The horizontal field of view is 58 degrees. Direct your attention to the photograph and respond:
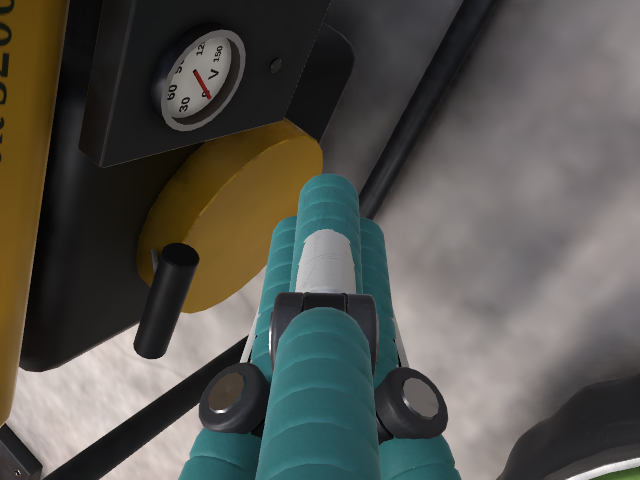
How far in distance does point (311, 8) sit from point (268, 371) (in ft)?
0.993

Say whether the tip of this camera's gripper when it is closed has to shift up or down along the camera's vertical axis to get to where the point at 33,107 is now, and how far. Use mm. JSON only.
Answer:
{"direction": "up", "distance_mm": 63}

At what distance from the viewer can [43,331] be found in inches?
17.84

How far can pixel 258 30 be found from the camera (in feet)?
1.074

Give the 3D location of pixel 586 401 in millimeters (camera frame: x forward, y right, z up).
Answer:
(530, 245, -149)

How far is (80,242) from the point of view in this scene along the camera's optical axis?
408 millimetres

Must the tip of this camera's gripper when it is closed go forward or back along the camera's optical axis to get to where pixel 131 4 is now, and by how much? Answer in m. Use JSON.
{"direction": "forward", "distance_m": 0.115}

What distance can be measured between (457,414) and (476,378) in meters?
0.063

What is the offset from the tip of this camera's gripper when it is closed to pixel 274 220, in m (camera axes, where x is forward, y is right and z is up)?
(0.424, -0.046, 0.021)

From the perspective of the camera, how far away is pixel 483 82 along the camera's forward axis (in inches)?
22.44

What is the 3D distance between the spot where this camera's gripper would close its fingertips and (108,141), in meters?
0.195

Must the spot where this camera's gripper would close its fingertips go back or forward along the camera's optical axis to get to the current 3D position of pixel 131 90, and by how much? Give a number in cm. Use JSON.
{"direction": "forward", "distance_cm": 14.5}

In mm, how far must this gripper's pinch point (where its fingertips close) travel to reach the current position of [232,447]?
51

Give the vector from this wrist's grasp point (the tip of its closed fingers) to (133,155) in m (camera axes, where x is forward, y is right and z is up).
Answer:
(0.177, -0.102, 0.048)

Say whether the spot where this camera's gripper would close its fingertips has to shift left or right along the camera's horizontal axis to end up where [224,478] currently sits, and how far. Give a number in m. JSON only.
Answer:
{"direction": "left", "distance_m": 0.017}

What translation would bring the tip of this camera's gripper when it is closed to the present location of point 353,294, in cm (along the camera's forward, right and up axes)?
(-4.0, 0.4, -0.7)

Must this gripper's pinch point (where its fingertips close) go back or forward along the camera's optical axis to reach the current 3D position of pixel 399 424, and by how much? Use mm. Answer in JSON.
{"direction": "back", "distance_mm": 35}

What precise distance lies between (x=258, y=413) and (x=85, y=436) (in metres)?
1.358

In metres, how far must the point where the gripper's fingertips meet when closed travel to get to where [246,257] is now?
0.434

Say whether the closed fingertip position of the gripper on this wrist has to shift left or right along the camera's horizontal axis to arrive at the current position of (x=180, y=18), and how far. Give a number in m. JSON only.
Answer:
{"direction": "left", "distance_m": 0.068}
